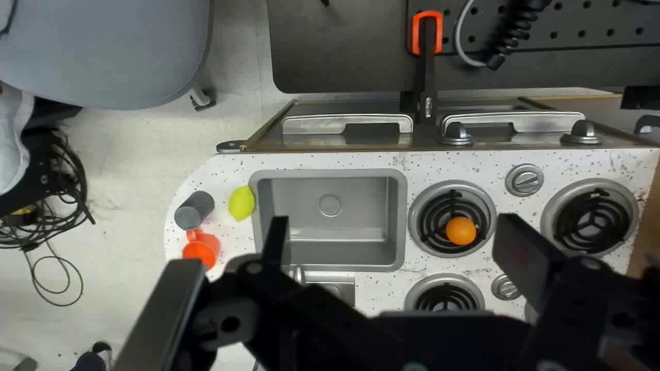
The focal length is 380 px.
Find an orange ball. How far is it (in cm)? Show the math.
Location: (461, 231)
Edges: (445, 231), (477, 231)
Apparent span = 477 - 445 = 32 px
Physical span: about 4.7 cm
Depth = focal length * physical span / apparent span = 380 * 4.7 / 32 = 55.8 cm
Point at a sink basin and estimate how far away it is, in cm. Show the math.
Location: (400, 221)
Edges: (252, 220), (406, 220)
Apparent span = 406 - 252 = 154 px
Physical span: about 25.2 cm
Depth = focal length * physical span / apparent span = 380 * 25.2 / 154 = 62.2 cm
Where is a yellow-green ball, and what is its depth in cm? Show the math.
Location: (242, 203)
Edges: (236, 189), (246, 218)
Apparent span = sqrt((246 - 236)^2 + (218 - 189)^2) = 31 px
Physical span: about 4.8 cm
Depth = focal length * physical span / apparent span = 380 * 4.8 / 31 = 58.8 cm
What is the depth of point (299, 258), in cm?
66.8
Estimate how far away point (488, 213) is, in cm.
58.6
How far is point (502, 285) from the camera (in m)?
0.635
